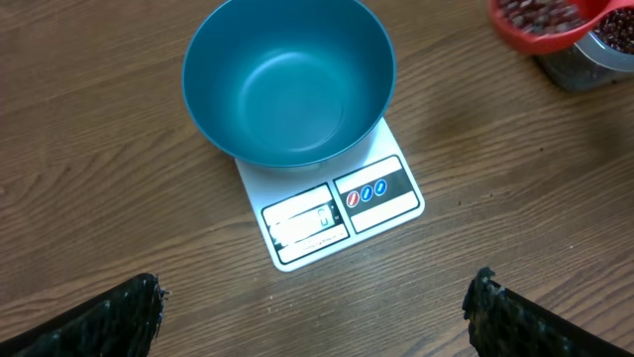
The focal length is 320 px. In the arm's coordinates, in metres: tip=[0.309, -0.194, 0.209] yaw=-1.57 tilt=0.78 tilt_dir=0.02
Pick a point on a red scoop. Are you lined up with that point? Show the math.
Red scoop: at (529, 44)
Going straight down, the gripper lands at: (320, 289)
Offset right in the image ≈ 0.134 m
Offset up in the image ≈ 0.151 m
Image right, in the arm's axes = (cos(yaw), sin(yaw)) = (cos(-1.57), sin(-1.57)) = (0.001, -1.000)
Image up, in the arm's axes = (-sin(yaw), cos(yaw)) = (1.000, 0.001)
Move = offset right × image right + offset up × image up = 0.134 × (0.001, -1.000) + 0.151 × (1.000, 0.001) = (0.151, -0.134) m
Target = tip + move = (0.309, -0.194) + (0.151, -0.134) = (0.460, -0.328) m
Length of the move = √(0.151² + (-0.134)²) = 0.202 m
Lined up (within 0.02 m)? 0.202 ≥ 0.02, so no
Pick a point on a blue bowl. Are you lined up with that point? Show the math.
Blue bowl: at (289, 65)
Going straight down, the gripper lands at: (320, 289)
Offset right in the image ≈ -0.031 m
Offset up in the image ≈ 0.208 m
Image right, in the arm's axes = (cos(yaw), sin(yaw)) = (cos(-1.57), sin(-1.57)) = (0.001, -1.000)
Image up, in the arm's axes = (-sin(yaw), cos(yaw)) = (1.000, 0.001)
Move = offset right × image right + offset up × image up = -0.031 × (0.001, -1.000) + 0.208 × (1.000, 0.001) = (0.208, 0.031) m
Target = tip + move = (0.309, -0.194) + (0.208, 0.031) = (0.517, -0.163) m
Length of the move = √(0.208² + 0.031²) = 0.210 m
Lined up (within 0.02 m)? 0.210 ≥ 0.02, so no
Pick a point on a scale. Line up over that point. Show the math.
Scale: at (331, 202)
Going straight down, the gripper lands at: (320, 289)
Offset right in the image ≈ 0.010 m
Offset up in the image ≈ 0.077 m
Image right, in the arm's axes = (cos(yaw), sin(yaw)) = (cos(-1.57), sin(-1.57)) = (0.001, -1.000)
Image up, in the arm's axes = (-sin(yaw), cos(yaw)) = (1.000, 0.001)
Move = offset right × image right + offset up × image up = 0.010 × (0.001, -1.000) + 0.077 × (1.000, 0.001) = (0.077, -0.010) m
Target = tip + move = (0.309, -0.194) + (0.077, -0.010) = (0.386, -0.204) m
Length of the move = √(0.077² + (-0.010)²) = 0.078 m
Lined up already (within 0.02 m)? 0.078 ≥ 0.02, so no
